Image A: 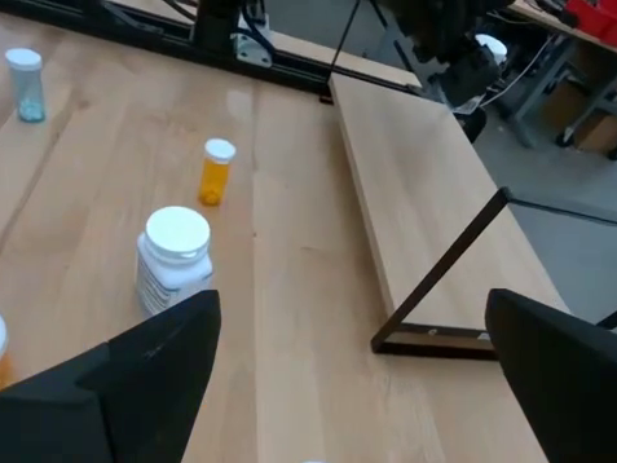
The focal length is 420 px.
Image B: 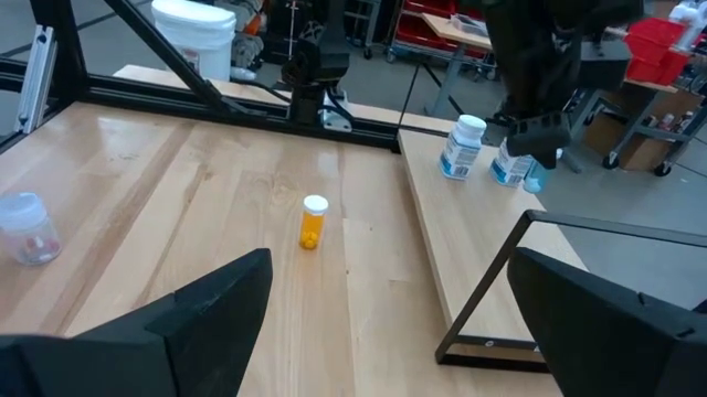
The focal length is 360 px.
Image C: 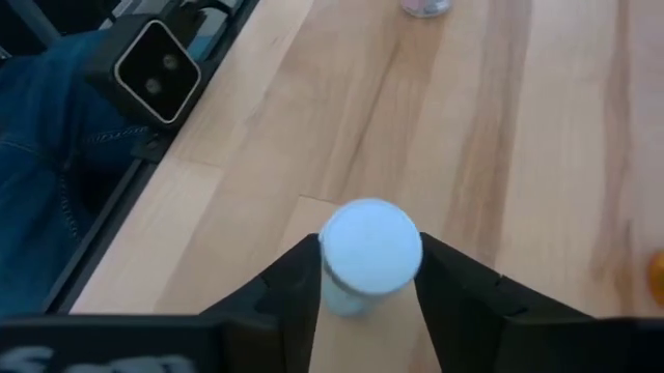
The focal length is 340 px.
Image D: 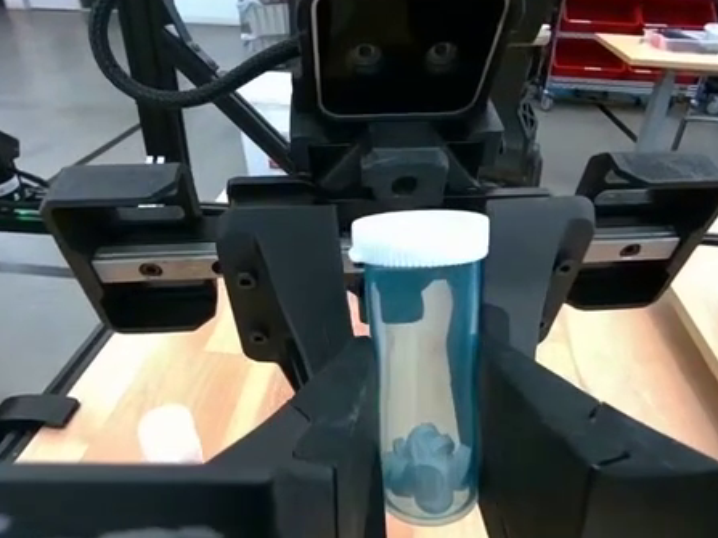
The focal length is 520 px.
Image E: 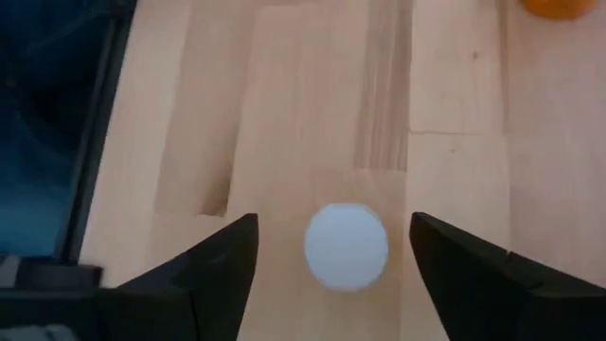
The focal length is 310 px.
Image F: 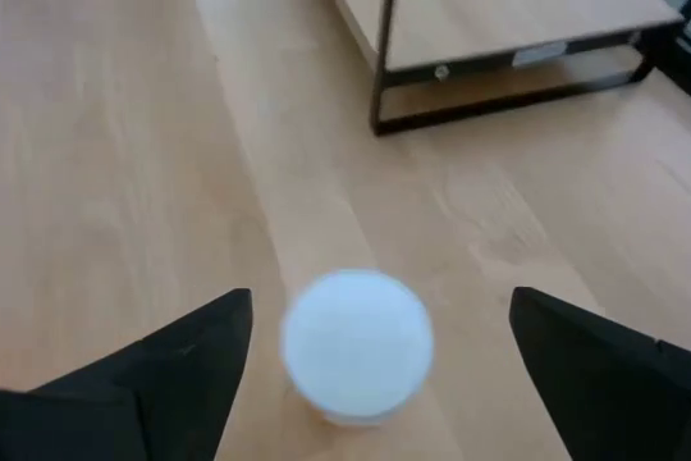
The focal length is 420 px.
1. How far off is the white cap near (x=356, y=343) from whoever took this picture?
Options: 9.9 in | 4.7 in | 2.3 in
4.7 in
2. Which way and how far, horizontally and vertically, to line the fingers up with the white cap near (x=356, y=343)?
left by 0.2 in, then down by 0.7 in
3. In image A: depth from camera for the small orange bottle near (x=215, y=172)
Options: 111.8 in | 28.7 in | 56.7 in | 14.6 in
14.6 in
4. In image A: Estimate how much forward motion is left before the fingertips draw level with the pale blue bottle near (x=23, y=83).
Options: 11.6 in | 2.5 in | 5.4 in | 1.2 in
11.6 in
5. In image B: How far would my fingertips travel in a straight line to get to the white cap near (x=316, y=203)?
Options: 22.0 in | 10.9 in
10.9 in
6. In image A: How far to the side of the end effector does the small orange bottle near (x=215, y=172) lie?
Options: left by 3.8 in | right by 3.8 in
left by 3.8 in
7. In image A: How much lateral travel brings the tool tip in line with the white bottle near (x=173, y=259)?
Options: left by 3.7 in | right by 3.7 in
left by 3.7 in
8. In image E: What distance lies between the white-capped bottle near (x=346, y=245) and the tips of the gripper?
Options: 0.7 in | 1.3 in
0.7 in
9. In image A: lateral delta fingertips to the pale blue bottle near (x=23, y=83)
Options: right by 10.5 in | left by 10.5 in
left by 10.5 in
